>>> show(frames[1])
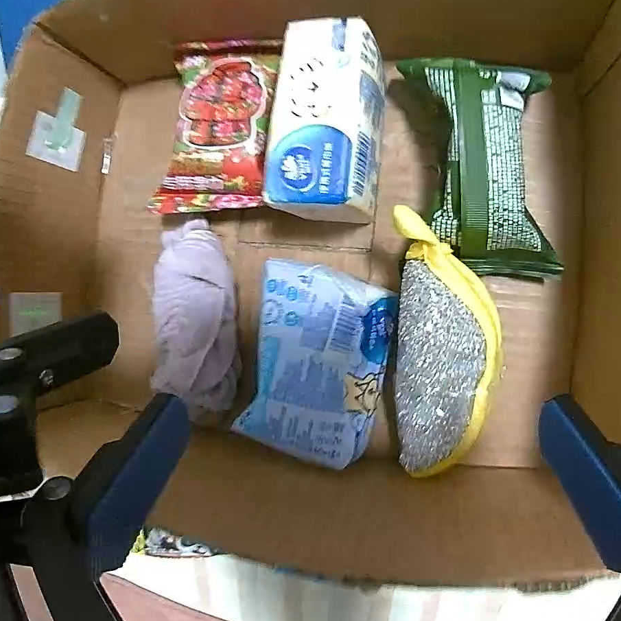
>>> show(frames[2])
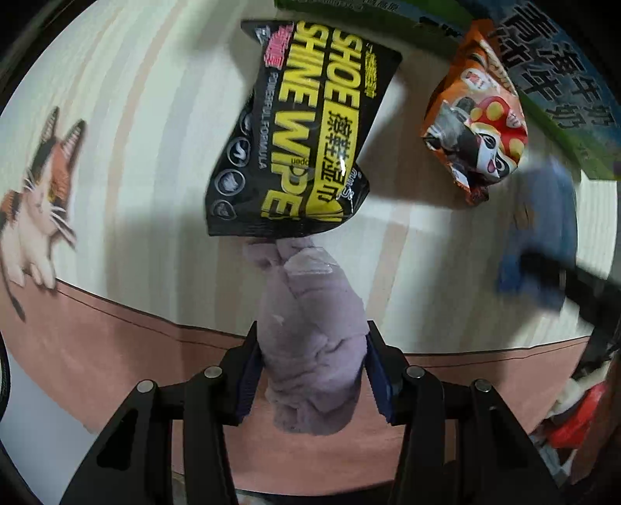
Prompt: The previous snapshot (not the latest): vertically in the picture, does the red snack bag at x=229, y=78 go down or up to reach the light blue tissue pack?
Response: Down

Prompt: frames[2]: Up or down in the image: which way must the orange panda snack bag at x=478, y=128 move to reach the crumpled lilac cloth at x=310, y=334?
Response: Down

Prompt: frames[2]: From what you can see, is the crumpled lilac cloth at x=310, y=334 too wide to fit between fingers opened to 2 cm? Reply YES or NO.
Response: YES

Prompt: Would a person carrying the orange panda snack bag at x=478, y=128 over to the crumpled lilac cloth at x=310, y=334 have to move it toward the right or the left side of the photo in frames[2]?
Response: Left

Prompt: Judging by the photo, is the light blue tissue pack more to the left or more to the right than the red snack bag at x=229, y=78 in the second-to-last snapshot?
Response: Right

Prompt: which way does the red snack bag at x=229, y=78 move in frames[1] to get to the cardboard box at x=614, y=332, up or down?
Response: Down

